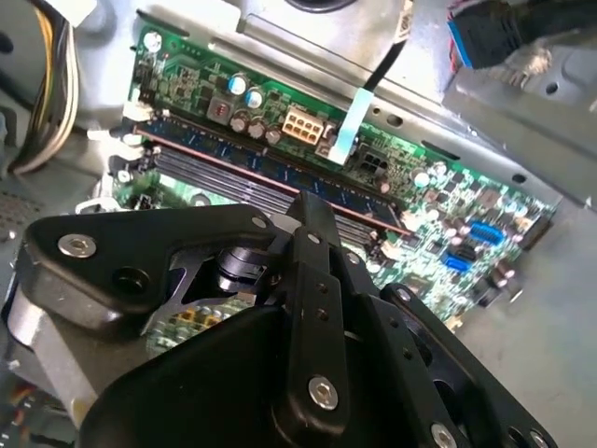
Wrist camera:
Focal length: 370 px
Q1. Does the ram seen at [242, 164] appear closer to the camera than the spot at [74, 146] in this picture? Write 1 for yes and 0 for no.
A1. 1

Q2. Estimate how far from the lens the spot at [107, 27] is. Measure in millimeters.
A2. 177mm

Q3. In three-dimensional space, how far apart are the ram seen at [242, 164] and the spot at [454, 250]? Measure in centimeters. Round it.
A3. 14cm

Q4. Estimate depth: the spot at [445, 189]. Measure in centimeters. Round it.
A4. 21cm

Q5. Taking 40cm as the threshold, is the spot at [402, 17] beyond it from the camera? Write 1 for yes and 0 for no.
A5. 0

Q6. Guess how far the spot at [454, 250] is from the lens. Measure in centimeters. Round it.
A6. 23cm

